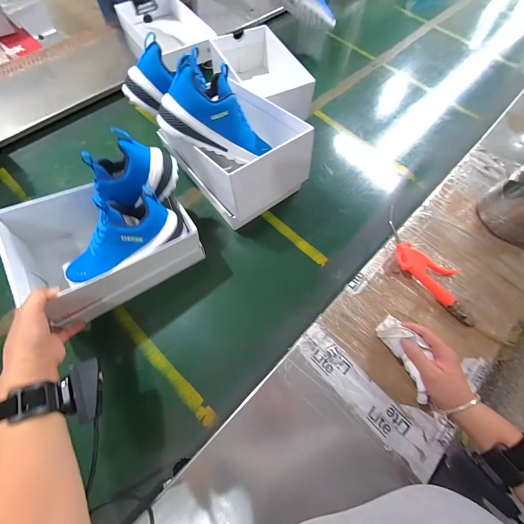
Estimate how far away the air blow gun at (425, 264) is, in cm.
46.9
